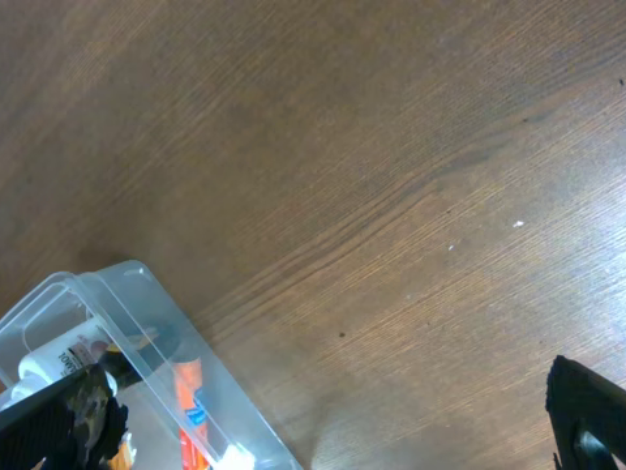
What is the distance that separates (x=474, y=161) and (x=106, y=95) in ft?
1.117

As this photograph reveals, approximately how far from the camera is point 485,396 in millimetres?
380

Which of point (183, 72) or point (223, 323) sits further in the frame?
point (223, 323)

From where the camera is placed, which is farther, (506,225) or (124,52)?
(124,52)

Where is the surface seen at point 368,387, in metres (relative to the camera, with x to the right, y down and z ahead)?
(0.053, 0.145, 0.404)

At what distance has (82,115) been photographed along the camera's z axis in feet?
1.348

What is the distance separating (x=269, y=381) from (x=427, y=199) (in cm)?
23.8

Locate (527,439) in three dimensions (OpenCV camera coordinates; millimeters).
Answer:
(194, 185, 380)

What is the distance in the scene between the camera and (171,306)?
0.434 m

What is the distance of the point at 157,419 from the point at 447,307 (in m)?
0.339

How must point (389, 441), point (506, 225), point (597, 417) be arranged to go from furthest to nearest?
point (389, 441) → point (506, 225) → point (597, 417)

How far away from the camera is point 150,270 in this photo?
431 millimetres

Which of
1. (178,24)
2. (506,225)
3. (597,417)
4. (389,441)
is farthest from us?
(389,441)

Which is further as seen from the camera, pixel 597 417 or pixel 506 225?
pixel 506 225

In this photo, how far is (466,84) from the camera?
12.99 inches

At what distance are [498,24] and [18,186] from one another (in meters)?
0.483

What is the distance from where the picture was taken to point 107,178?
16.51 inches

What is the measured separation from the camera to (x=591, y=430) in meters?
0.074

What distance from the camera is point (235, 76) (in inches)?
14.53

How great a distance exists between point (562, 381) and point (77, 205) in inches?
18.12

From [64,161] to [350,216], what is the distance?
0.295 metres

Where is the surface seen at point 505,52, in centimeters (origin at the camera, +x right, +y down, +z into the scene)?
(14.7, -13.9, 31.9)

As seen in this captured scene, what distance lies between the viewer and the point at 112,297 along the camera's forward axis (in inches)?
14.73
